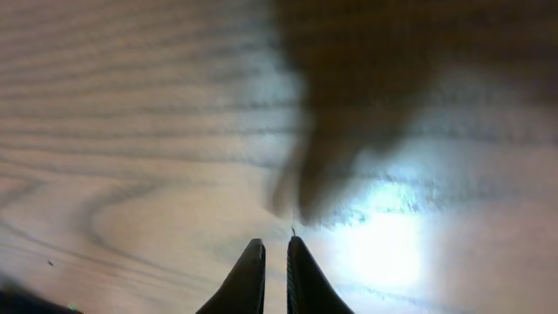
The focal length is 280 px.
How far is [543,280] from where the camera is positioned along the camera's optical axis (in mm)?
85

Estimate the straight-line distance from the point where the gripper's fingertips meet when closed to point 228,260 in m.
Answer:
0.049

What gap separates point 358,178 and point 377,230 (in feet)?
0.076

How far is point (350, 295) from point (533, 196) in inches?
3.13

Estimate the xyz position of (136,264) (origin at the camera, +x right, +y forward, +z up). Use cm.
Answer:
(-8.7, 17.5, -6.8)

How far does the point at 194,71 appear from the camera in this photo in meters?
0.077

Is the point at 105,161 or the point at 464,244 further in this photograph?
the point at 105,161

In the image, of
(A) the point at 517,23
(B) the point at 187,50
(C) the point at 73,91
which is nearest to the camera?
(A) the point at 517,23

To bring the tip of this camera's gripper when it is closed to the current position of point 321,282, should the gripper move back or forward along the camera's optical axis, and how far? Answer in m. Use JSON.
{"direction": "back", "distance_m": 0.029}

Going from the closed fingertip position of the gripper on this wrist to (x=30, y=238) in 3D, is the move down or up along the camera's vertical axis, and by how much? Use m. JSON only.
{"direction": "down", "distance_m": 0.025}

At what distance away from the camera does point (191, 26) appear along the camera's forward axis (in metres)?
0.069

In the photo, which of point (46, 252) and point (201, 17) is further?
point (46, 252)

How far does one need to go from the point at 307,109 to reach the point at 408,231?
5.2cm

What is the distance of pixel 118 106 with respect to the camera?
94mm

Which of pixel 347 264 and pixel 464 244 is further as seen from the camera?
pixel 347 264

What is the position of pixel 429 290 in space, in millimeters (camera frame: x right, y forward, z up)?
(57, 104, -50)

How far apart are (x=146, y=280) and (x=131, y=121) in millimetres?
135

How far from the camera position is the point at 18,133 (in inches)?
4.81

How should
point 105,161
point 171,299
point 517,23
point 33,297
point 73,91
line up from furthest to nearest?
point 33,297 → point 171,299 → point 105,161 → point 73,91 → point 517,23

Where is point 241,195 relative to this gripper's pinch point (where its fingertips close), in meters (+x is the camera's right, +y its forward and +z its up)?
(-0.013, 0.008, 0.020)

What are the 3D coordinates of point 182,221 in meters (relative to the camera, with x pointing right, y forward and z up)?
(-0.042, 0.127, -0.030)

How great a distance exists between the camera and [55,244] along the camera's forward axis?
0.197 m

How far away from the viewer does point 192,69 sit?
0.077m

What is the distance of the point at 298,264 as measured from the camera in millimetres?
75

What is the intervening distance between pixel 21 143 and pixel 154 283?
0.371ft

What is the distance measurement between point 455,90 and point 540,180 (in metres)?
0.033

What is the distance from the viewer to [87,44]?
0.268 ft
